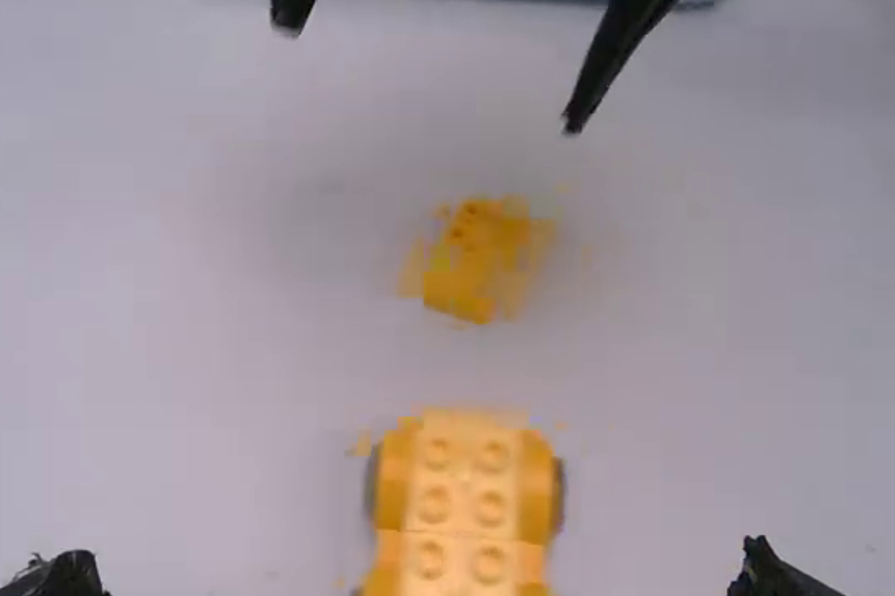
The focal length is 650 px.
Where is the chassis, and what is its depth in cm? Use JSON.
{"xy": [462, 590], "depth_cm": 16.9}
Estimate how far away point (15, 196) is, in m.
0.33
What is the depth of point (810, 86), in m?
0.35
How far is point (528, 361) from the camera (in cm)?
25.6
